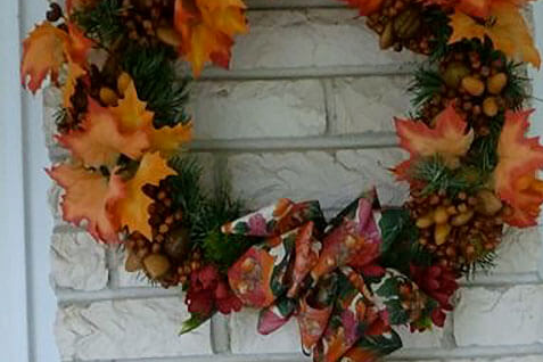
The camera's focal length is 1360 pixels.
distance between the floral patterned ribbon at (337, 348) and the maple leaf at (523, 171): 0.3 meters
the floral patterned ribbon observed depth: 1.5 meters
